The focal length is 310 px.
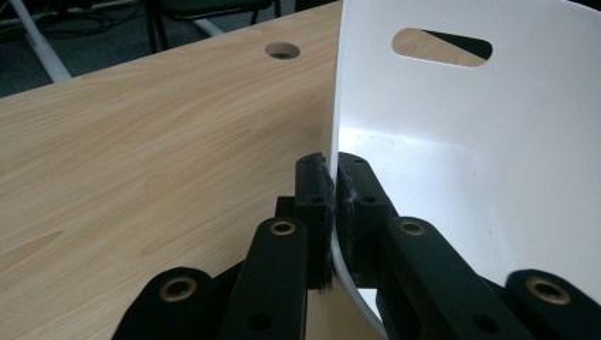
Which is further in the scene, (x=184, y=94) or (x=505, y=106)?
(x=184, y=94)

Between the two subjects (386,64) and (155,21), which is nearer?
(386,64)

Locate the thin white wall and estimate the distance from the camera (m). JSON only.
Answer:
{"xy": [454, 142], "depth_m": 0.298}

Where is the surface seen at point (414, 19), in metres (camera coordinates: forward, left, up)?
(0.242, -0.090, 0.120)

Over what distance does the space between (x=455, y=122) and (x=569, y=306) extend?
0.267 m

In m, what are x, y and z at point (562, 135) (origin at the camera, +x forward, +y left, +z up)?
(0.224, -0.192, 0.026)

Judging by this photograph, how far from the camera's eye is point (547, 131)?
0.234m

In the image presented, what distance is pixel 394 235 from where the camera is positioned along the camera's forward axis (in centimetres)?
6.9

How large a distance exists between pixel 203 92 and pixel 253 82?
60 millimetres

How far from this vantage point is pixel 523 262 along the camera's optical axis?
0.224 m

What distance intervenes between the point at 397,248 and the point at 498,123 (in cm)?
26.2

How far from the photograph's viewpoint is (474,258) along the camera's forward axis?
22.9cm

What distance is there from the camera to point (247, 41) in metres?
0.439

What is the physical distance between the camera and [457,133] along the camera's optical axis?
0.294 meters

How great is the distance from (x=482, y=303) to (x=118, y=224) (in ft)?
0.817

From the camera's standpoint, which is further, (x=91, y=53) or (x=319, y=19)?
(x=91, y=53)

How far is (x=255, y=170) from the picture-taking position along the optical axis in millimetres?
281

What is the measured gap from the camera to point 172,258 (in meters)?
0.219
